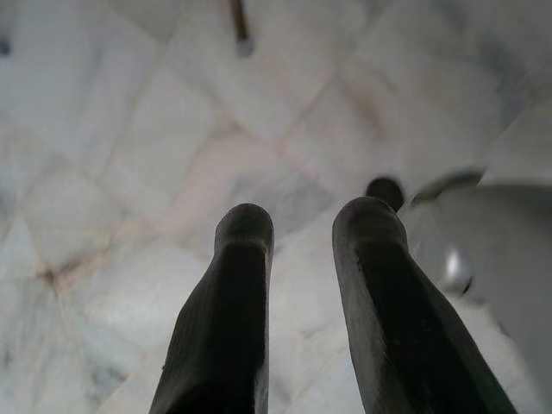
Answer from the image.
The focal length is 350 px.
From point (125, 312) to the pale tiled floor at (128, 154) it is 293 millimeters.
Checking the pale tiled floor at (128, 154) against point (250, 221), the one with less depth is point (250, 221).
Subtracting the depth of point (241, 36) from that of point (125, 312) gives 100 millimeters.
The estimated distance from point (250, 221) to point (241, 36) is 542 millimeters.
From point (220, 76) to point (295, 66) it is 126 millimeters.
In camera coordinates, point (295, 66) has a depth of 578 millimeters.
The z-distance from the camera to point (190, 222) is 626 millimeters.
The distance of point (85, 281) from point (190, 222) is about 236 millimeters.
